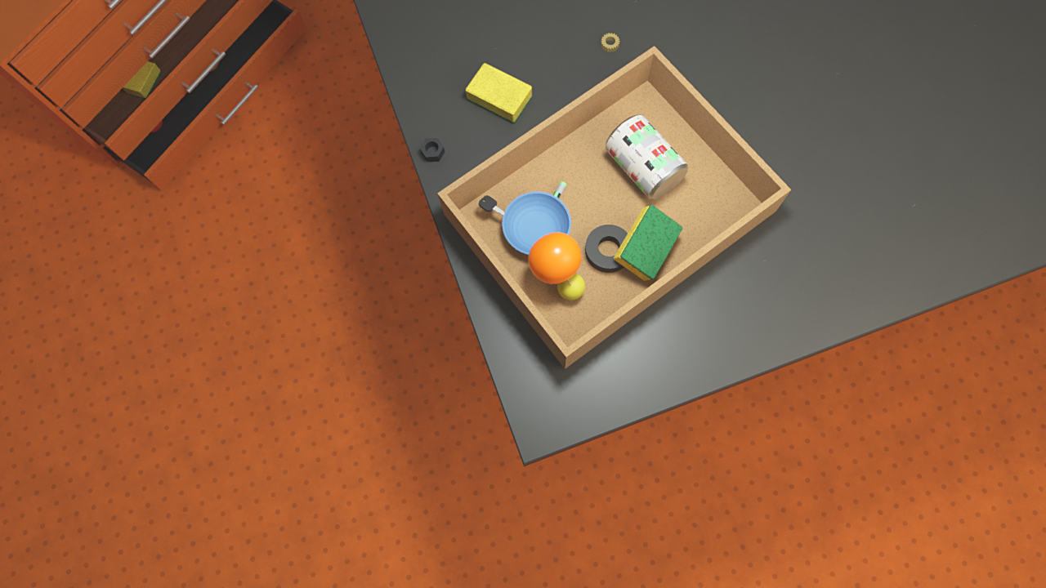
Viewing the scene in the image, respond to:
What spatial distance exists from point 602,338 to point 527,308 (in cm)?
12.2

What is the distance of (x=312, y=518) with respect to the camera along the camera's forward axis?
173.5cm

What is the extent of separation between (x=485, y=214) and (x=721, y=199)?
0.357 meters

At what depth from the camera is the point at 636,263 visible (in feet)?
3.578

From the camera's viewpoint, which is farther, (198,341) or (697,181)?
(198,341)

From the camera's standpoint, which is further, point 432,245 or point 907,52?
point 432,245

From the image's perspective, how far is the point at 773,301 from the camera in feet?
3.668

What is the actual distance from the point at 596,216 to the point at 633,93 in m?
0.221

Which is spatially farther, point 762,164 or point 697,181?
point 697,181

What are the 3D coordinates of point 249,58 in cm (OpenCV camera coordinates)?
(-74.0, -63.8, 209.2)

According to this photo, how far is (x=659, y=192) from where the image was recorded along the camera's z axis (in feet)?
3.719

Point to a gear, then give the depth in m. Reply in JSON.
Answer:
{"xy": [610, 46], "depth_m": 1.244}

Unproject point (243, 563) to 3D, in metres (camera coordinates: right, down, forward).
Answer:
(-0.618, 0.598, 1.710)

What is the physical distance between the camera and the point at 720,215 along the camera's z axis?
3.799 ft

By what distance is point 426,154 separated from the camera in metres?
1.186

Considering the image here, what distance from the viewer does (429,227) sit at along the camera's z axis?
1.942 meters

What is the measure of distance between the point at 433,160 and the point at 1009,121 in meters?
0.893

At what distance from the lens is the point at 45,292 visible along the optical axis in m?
1.917

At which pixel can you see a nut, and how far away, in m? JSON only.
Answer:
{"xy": [432, 144], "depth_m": 1.201}
